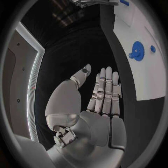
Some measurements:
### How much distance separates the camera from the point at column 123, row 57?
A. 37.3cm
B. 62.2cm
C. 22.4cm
C. 22.4cm

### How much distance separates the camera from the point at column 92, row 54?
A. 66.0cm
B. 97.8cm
A. 66.0cm

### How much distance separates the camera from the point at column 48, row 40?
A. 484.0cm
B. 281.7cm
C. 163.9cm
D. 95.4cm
D. 95.4cm

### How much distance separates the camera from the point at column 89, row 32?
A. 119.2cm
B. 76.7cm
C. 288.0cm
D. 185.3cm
B. 76.7cm

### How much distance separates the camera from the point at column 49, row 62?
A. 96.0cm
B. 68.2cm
A. 96.0cm

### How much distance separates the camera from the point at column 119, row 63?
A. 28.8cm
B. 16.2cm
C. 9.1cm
A. 28.8cm

